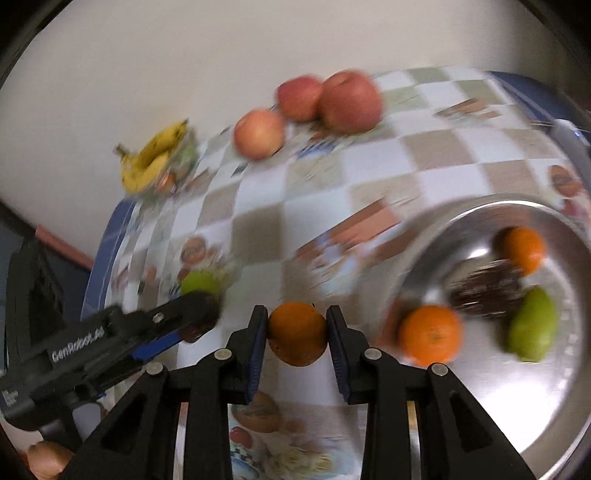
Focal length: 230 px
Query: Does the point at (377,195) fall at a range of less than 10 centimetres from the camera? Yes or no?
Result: No
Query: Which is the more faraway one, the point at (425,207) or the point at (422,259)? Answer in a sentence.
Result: Between the point at (425,207) and the point at (422,259), the greater distance from the camera belongs to the point at (425,207).
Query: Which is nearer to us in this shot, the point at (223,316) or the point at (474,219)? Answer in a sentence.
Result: Comparing the point at (223,316) and the point at (474,219), the smaller distance from the camera belongs to the point at (474,219).
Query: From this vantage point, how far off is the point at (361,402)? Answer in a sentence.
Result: In camera coordinates, the point at (361,402) has a depth of 6.6 centimetres.
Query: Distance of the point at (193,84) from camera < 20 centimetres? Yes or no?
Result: No
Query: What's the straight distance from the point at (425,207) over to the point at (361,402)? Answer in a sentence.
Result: In the real scene, the point at (425,207) and the point at (361,402) are separated by 15.4 centimetres, point to point.
